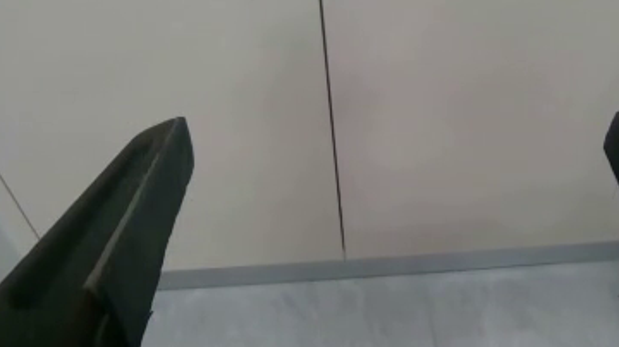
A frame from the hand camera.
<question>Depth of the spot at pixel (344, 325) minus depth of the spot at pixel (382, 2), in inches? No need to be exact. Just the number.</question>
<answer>12</answer>
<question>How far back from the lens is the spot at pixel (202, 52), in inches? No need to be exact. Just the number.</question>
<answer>24</answer>
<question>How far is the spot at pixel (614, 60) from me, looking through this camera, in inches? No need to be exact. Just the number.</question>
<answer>23</answer>
